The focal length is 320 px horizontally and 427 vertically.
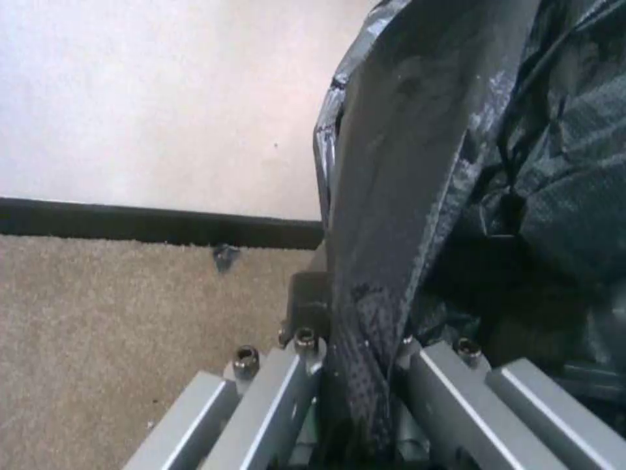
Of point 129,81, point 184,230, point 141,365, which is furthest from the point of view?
point 184,230

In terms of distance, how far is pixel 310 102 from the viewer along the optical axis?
42.6 centimetres

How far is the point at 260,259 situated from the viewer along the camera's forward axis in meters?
0.570

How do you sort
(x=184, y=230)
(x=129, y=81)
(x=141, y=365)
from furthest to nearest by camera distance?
(x=184, y=230) → (x=141, y=365) → (x=129, y=81)

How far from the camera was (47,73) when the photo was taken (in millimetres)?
346

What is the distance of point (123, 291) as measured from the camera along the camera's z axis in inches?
18.90

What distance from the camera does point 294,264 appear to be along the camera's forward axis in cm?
58.0

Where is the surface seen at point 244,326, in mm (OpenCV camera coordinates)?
(-106, 104, 500)

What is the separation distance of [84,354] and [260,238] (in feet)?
0.932

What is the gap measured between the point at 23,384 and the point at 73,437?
0.086 metres

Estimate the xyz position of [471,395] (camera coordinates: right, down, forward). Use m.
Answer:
(0.037, 0.028, 0.074)

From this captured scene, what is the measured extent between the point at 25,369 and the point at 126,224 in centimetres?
18.9

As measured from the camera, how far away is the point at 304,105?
42.7cm

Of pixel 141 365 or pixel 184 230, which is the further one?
pixel 184 230

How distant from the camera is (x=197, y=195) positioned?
0.499 m

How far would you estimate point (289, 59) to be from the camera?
386 millimetres

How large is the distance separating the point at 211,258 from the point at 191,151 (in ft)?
0.506

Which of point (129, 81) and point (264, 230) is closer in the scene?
point (129, 81)

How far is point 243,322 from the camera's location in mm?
504

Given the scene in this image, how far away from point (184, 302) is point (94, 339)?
4.79 inches

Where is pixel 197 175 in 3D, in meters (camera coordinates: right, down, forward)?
(-0.171, -0.071, 0.474)

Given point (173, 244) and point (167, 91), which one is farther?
point (173, 244)

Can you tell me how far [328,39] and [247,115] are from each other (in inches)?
5.08
